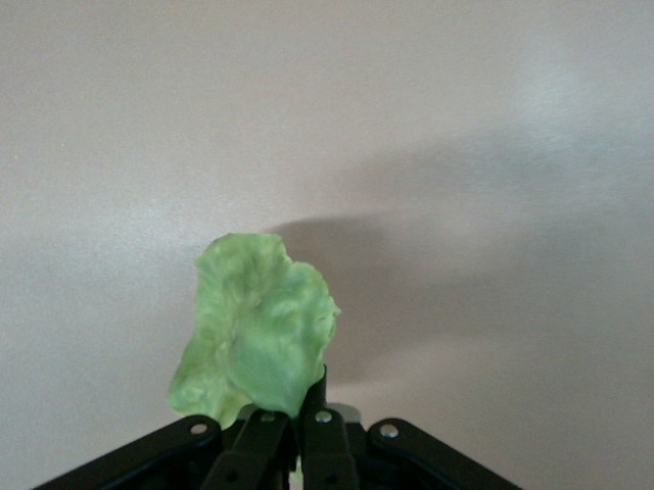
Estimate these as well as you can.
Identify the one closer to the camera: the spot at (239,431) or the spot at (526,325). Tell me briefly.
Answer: The spot at (239,431) is nearer.
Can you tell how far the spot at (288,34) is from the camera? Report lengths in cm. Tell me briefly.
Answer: That's 21.8 cm.
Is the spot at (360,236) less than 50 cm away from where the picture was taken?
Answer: yes
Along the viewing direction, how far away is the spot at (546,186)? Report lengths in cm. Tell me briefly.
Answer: Its depth is about 22.3 cm.
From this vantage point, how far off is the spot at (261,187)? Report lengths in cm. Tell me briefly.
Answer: It's roughly 22.7 cm from the lens.
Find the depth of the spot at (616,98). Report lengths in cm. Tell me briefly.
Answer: The spot at (616,98) sits about 21.7 cm away.
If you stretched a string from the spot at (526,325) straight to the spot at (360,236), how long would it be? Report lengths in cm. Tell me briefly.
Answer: Roughly 11.2 cm.
